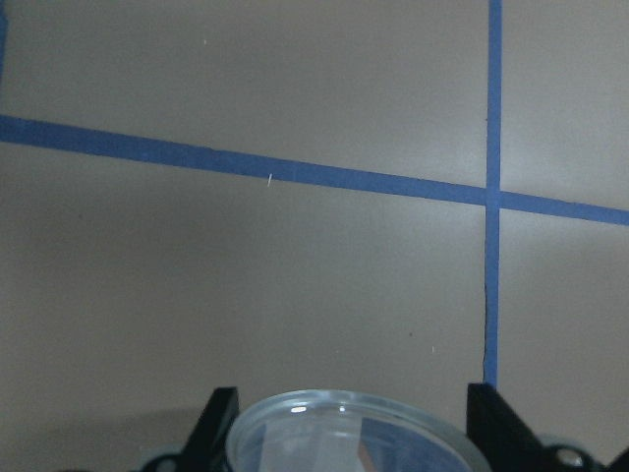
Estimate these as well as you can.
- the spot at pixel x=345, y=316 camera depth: 220mm
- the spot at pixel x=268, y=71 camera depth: 212mm
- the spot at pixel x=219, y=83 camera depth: 202mm
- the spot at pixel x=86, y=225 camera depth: 178mm
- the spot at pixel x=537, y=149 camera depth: 276mm
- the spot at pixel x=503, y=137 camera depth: 266mm
